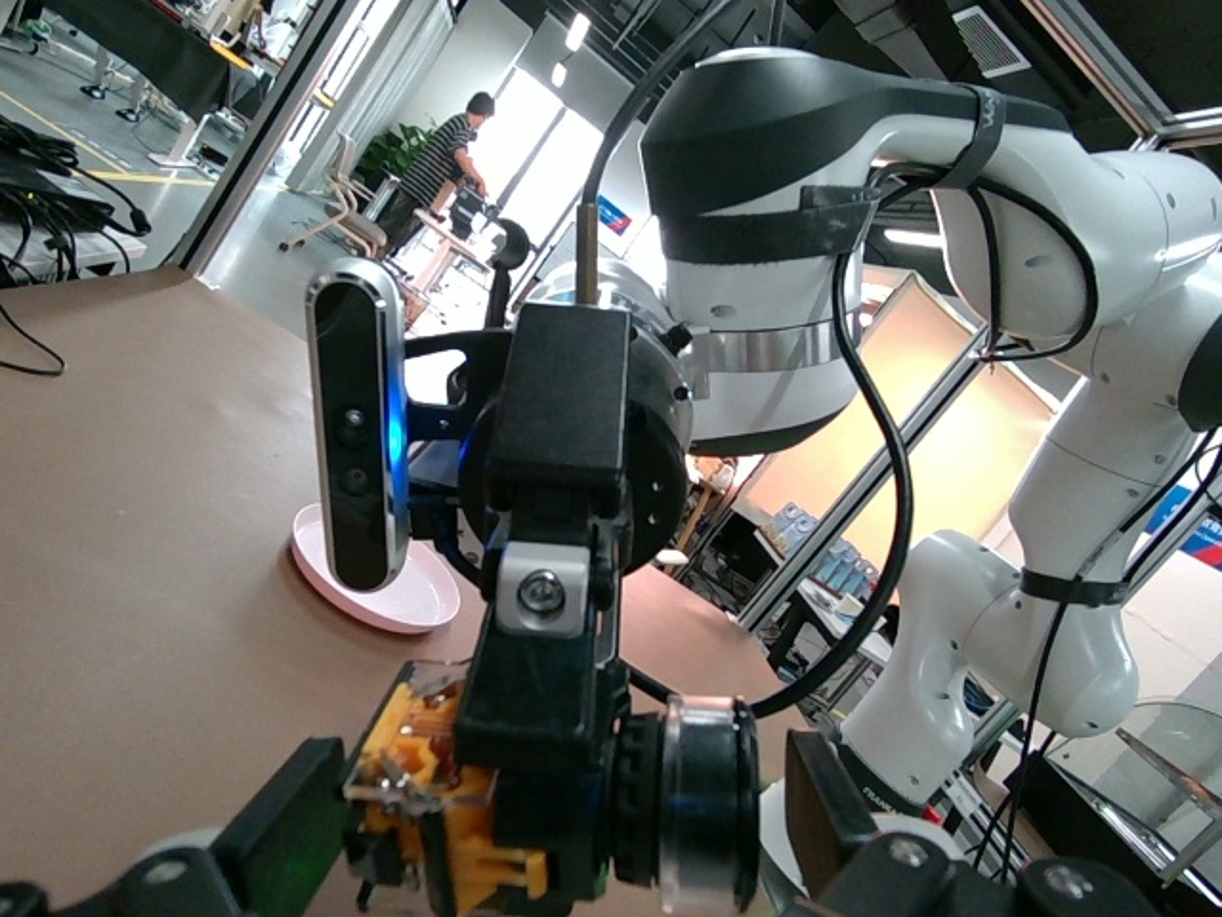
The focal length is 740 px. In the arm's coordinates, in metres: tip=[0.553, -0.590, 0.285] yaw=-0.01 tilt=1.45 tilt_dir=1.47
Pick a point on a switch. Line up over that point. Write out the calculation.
Switch: at (430, 824)
Spot straight below the gripper: (570, 746)
Gap right in the image ≈ -0.023 m
Gap up in the image ≈ -0.033 m
Image right, in the arm's axes = (cos(yaw), sin(yaw)) = (cos(-0.01), sin(-0.01)) = (1.000, -0.010)
Image up, in the arm's axes = (-sin(yaw), cos(yaw)) = (0.010, 1.000)
Move = gap right * image right + gap up * image up = -0.023 * (1.000, -0.010) + (-0.033) * (0.010, 1.000) = (-0.023, -0.033) m
New position = tip + move = (0.553, -0.590) + (-0.023, -0.033) = (0.530, -0.623) m
Length of the move = sqrt((-0.023)^2 + (-0.033)^2) = 0.040 m
Lined up before moving (within 0.02 m)? 0.040 >= 0.02, so no
